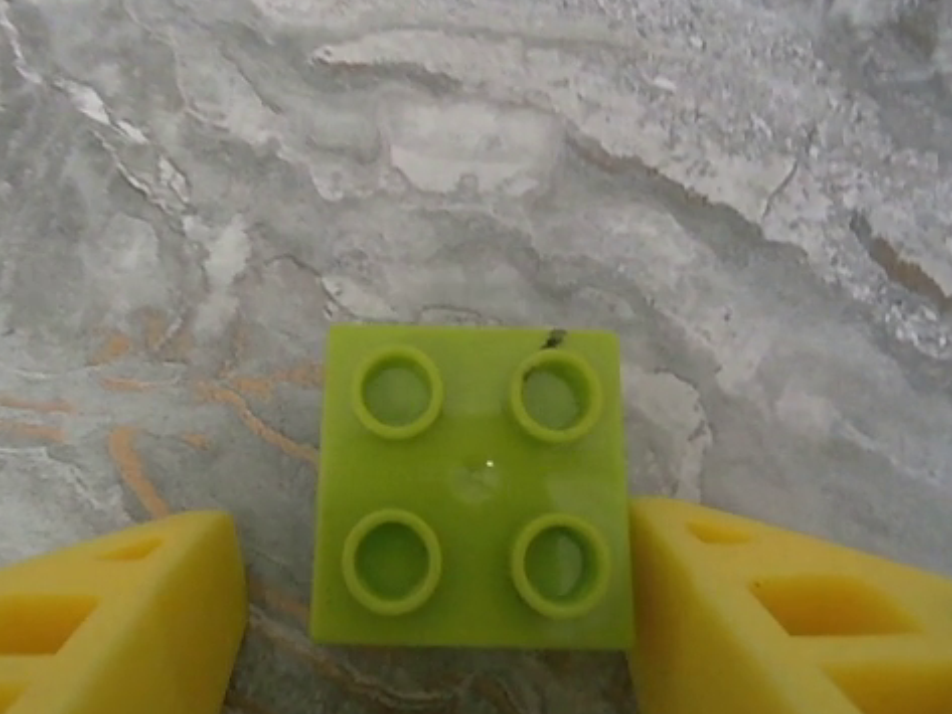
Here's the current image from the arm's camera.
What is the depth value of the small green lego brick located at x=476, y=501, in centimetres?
Around 7.9 centimetres.

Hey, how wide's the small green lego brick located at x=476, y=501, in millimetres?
32 millimetres or so.

